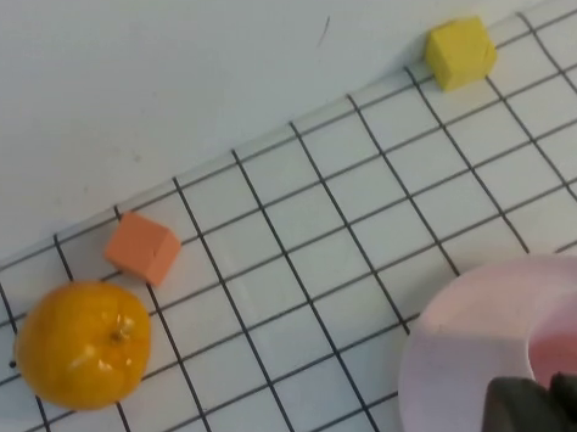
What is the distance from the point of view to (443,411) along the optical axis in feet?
1.48

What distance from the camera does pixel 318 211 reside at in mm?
539

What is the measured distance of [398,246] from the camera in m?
0.52

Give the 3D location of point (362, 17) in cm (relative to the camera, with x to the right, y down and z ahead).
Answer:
(4.7, -12.8, 48.7)

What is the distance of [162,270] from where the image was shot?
0.51m

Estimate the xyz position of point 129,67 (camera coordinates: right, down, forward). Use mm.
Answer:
(-89, -83, 414)

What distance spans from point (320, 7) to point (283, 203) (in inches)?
5.82

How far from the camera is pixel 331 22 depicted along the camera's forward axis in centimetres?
47.6

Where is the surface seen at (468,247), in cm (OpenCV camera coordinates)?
(12.4, 2.2, 51.9)

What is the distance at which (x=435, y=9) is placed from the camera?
1.718 ft

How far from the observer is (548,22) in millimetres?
593

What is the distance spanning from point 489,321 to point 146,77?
256 millimetres

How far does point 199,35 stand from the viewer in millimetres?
421

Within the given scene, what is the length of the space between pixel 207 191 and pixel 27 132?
0.532 ft

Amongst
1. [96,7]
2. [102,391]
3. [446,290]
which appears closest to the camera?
[96,7]

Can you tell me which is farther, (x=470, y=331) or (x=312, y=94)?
(x=312, y=94)

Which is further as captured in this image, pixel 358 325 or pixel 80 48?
pixel 358 325

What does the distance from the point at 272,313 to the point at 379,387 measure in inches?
3.44

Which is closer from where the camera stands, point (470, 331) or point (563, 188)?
point (470, 331)

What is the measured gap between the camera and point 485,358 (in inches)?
17.91

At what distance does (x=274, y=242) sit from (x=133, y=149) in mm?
120

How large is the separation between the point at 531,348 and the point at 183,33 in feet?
0.96

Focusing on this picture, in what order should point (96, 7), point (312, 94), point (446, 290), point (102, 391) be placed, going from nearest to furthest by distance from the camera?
point (96, 7)
point (102, 391)
point (446, 290)
point (312, 94)
